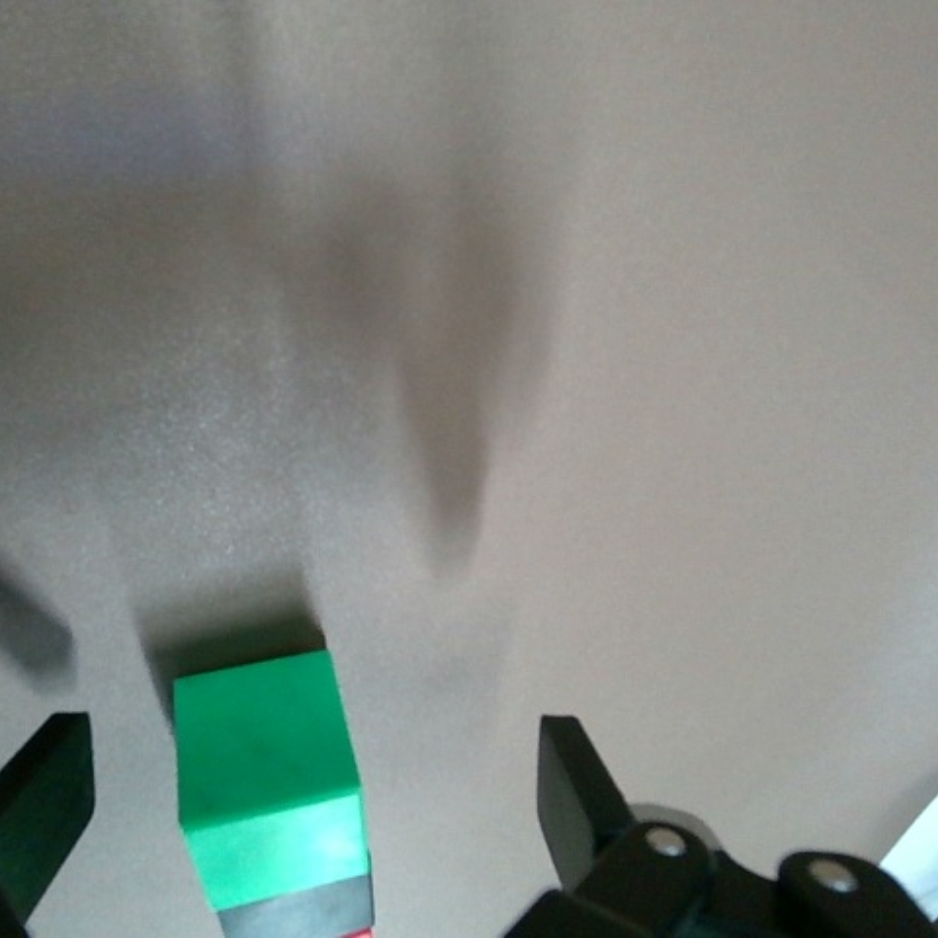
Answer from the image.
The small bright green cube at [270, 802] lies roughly 3.0 centimeters from the fingertips.
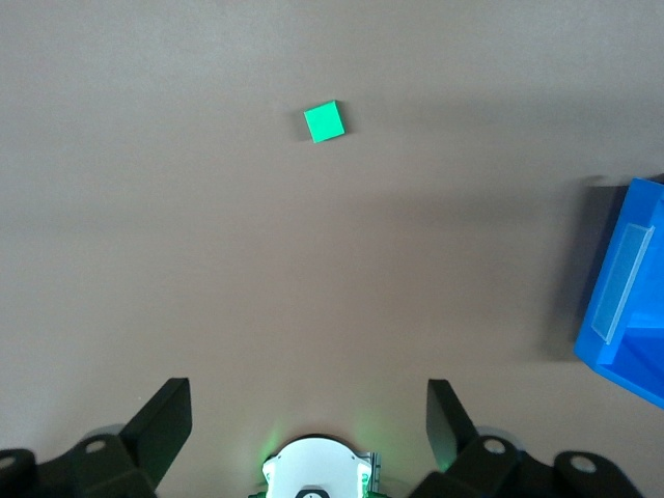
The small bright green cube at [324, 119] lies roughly 33.6 centimeters from the fingertips.
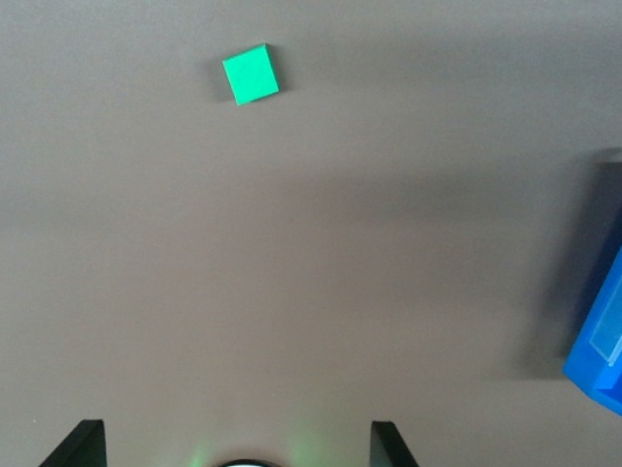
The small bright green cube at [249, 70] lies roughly 28.8 centimeters from the fingertips.
